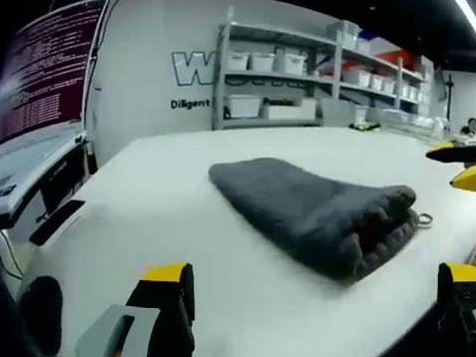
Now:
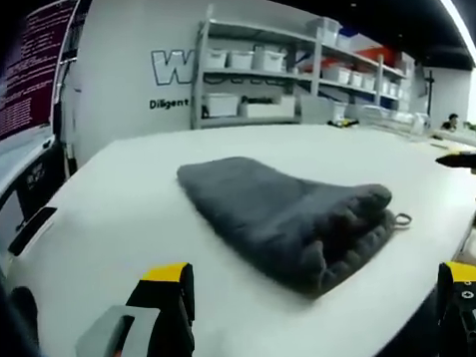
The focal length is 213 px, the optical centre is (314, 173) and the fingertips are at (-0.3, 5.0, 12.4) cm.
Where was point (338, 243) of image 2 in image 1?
[371, 237]
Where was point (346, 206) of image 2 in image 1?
[378, 205]
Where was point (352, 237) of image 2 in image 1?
[383, 232]
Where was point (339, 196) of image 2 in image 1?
[370, 196]
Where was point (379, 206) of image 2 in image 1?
[405, 205]
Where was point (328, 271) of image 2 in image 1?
[362, 261]
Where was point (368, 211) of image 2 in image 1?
[396, 210]
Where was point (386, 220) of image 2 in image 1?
[411, 219]
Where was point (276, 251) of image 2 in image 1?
[318, 242]
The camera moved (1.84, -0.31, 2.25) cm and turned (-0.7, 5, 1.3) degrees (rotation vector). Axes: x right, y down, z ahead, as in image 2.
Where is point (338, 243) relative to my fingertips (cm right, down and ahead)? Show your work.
In image 1: (371, 237)
Lens distortion: too large to triangulate
Depth by eye ~ 18.6 cm
Right of the camera ~ 2.2 cm
Down from the camera ~ 6.4 cm
Offset = (right, down, depth) - fingertips = (2.2, 6.4, 18.6) - (-0.3, 5.0, 12.4) = (2.5, 1.4, 6.2) cm
Between the fingers? no
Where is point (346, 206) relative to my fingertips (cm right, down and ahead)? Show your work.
In image 1: (378, 205)
Lens distortion: too large to triangulate
Depth by eye ~ 19.7 cm
Right of the camera = (x - centre x) * depth / focal length = (346 - 314) * 19.7 / 213 = 3.0 cm
Down from the camera = (y - centre y) * depth / focal length = (206 - 173) * 19.7 / 213 = 3.1 cm
Offset = (right, down, depth) - fingertips = (3.0, 3.1, 19.7) - (-0.3, 5.0, 12.4) = (3.3, -1.9, 7.3) cm
Between the fingers? no
